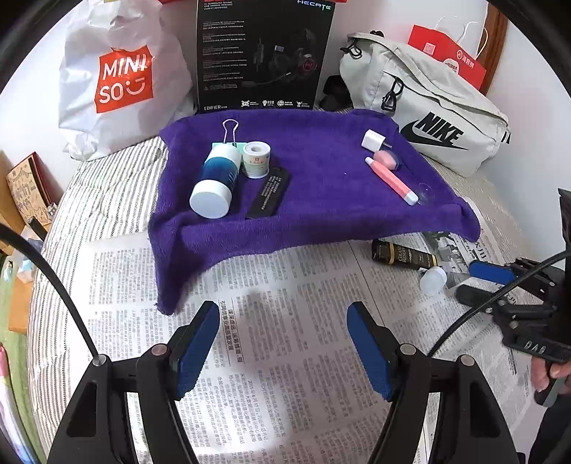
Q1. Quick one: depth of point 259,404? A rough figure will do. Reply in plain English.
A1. The depth is 4in.

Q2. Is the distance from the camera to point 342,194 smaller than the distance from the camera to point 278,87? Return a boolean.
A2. True

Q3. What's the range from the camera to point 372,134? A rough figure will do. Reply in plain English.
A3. It's 12in away.

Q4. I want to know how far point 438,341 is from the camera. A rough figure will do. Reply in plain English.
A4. Point 438,341 sits about 6in away.

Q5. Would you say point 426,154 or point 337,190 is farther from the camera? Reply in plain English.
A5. I think point 426,154.

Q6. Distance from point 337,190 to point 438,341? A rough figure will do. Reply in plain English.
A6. Just about 7in.

